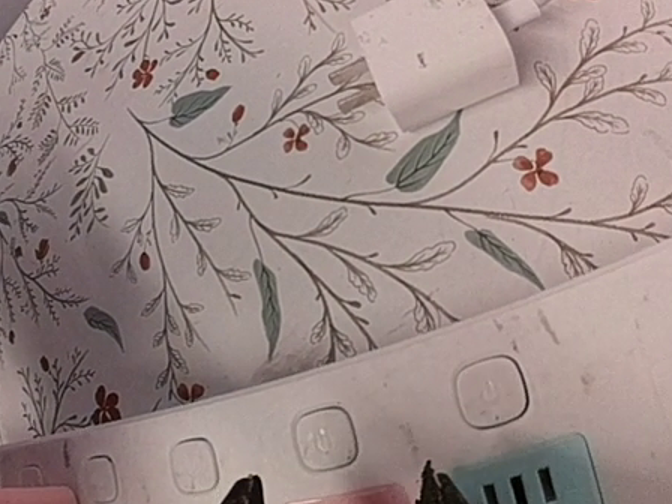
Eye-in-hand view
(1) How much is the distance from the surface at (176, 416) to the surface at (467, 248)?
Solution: About 9.9 cm
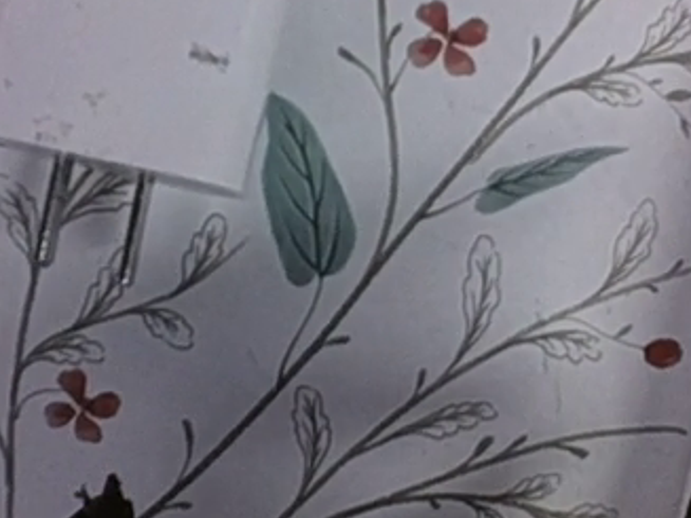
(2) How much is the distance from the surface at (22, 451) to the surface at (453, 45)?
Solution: About 10.0 cm
